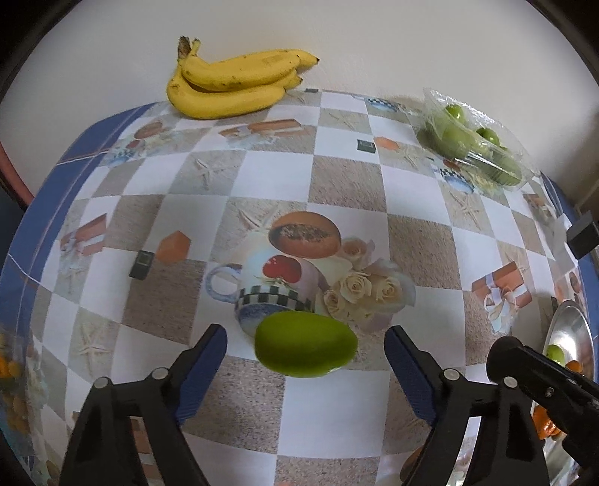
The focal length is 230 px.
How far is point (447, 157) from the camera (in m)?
0.232
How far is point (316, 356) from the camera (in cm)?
10.9
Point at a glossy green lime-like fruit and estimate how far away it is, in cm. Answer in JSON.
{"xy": [300, 345], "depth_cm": 10.8}
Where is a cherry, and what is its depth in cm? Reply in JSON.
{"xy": [283, 267], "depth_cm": 15.9}
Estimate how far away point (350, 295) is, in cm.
15.2
